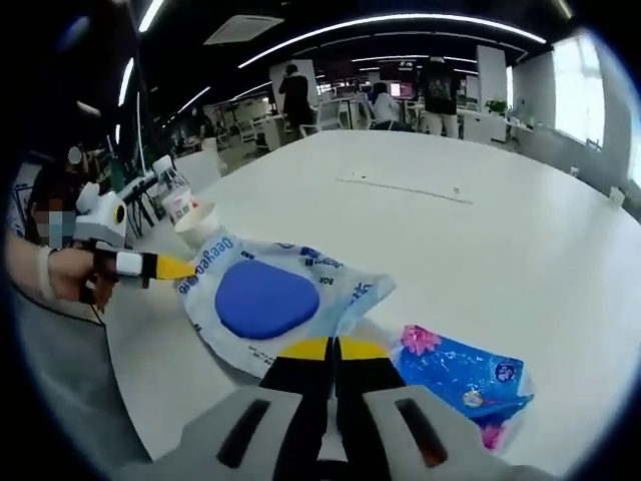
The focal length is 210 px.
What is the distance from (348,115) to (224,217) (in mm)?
3408

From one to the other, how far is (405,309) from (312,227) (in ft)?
0.615

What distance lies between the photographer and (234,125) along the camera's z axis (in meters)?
4.383

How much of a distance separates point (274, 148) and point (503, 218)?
13.328 feet

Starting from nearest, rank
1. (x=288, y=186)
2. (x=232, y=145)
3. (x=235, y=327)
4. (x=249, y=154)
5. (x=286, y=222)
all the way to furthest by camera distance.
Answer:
(x=235, y=327) → (x=286, y=222) → (x=288, y=186) → (x=249, y=154) → (x=232, y=145)

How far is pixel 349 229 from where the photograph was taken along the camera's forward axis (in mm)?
305

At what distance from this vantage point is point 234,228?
36.3 centimetres

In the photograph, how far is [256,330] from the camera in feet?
0.465

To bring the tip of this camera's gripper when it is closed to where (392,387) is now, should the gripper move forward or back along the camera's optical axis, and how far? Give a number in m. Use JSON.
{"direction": "back", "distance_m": 0.064}

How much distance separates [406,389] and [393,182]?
0.406m

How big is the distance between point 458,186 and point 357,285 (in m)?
0.358

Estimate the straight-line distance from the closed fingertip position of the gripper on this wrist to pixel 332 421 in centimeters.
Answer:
7.7

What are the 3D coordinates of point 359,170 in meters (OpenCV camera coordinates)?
(0.071, -0.176, 0.483)

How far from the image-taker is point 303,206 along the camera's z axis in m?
0.382

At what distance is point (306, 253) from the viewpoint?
0.196m

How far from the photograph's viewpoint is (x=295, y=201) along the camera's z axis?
15.88 inches

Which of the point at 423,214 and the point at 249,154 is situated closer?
the point at 423,214

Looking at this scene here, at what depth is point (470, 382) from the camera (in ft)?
0.378

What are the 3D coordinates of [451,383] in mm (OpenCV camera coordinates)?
(96, 110, 120)

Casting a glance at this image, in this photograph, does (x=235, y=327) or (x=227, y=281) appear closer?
(x=235, y=327)

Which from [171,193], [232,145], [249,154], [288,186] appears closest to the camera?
[171,193]

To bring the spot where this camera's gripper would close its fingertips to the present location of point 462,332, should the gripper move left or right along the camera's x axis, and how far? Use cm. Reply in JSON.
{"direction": "right", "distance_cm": 11.3}

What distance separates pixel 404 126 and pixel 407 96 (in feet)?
2.333

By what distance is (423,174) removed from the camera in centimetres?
42.8

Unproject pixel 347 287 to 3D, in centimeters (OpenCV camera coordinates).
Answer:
(1.3, 3.2, 15.6)

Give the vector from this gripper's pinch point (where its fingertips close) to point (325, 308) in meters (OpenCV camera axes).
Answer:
(-0.014, -0.009, 0.023)

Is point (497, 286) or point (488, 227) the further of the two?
point (488, 227)
